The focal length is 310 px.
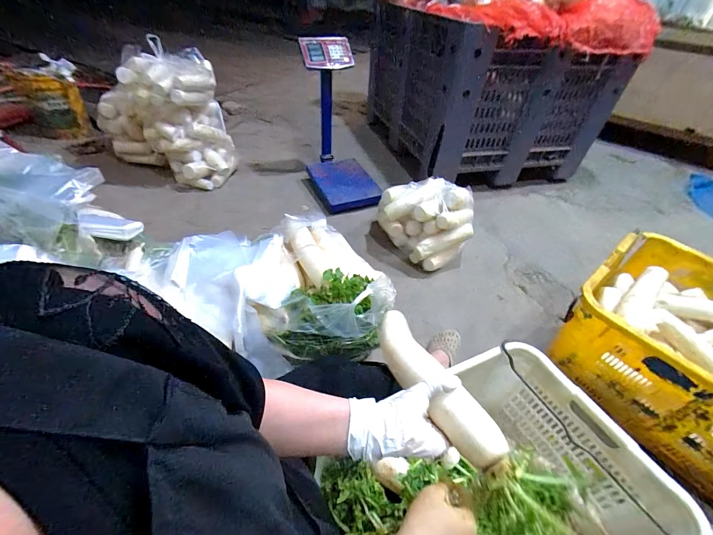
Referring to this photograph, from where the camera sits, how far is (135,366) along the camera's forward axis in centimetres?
18.6

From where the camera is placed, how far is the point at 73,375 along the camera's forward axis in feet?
0.53

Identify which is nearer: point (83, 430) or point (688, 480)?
point (83, 430)

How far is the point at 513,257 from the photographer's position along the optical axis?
139.2cm

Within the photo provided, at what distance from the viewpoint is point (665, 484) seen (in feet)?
1.79

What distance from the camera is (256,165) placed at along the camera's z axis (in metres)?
1.85

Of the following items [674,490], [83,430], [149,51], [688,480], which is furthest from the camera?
[149,51]

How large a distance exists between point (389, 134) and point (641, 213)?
144.3 cm

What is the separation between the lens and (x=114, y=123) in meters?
1.53

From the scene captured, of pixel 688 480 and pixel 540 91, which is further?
pixel 540 91

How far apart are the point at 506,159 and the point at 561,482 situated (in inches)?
65.87

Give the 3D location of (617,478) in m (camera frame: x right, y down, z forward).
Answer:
(0.519, 0.419, 0.616)

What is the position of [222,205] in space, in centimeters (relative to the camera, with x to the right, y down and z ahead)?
(-63.9, -29.7, 147.9)

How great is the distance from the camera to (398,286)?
1.24 m

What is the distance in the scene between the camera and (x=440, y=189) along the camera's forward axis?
1.21 meters

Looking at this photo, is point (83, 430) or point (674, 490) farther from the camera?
point (674, 490)

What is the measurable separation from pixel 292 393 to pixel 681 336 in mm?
1007

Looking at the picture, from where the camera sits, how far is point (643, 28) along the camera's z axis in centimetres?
137.6

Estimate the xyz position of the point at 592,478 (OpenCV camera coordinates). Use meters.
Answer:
(0.508, 0.453, 0.668)

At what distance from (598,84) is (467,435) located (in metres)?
1.92

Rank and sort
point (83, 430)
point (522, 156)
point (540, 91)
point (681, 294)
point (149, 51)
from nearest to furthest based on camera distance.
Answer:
point (83, 430), point (681, 294), point (149, 51), point (540, 91), point (522, 156)

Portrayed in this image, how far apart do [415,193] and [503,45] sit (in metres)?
0.74

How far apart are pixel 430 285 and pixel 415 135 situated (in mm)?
1083
